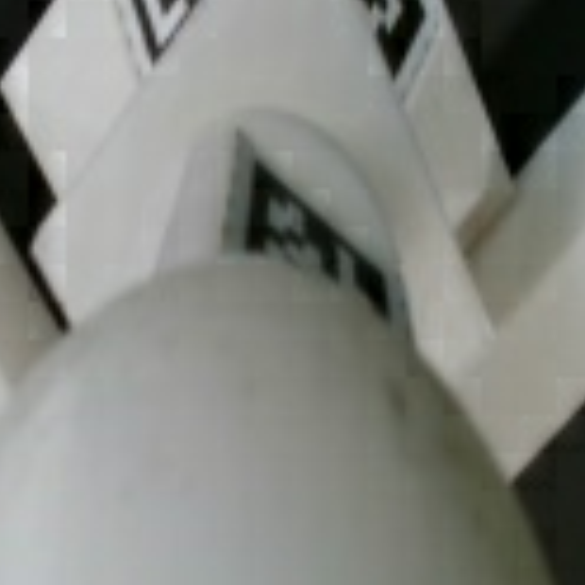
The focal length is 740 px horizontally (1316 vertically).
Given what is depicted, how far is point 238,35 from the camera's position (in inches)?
4.48

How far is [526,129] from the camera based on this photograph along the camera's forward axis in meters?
0.185

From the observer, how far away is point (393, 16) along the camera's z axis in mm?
166

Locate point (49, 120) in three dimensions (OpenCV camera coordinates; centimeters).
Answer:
(-5.5, -2.2, 16.5)

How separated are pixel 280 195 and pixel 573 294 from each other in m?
0.102

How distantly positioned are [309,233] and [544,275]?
0.097 meters

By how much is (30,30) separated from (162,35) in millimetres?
36

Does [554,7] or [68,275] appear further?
[554,7]

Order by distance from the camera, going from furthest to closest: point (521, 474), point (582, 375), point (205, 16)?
point (521, 474), point (582, 375), point (205, 16)

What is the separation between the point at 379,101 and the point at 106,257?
0.046 metres

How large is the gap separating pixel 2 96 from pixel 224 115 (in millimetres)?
82

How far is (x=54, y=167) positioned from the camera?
0.167m

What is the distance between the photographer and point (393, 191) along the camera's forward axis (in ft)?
0.399

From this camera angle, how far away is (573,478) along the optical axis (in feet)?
0.681

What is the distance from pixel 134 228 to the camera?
11.9 centimetres

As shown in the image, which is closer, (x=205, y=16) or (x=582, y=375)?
(x=205, y=16)

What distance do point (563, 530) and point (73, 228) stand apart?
0.149m

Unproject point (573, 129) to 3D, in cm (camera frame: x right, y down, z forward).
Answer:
(6.4, -2.1, 18.0)

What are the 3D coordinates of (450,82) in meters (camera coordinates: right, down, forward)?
(0.035, -0.026, 0.172)

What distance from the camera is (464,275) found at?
0.417 feet

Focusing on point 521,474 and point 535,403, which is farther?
point 521,474

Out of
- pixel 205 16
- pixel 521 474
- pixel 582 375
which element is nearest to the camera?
pixel 205 16

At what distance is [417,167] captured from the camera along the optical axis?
0.400ft
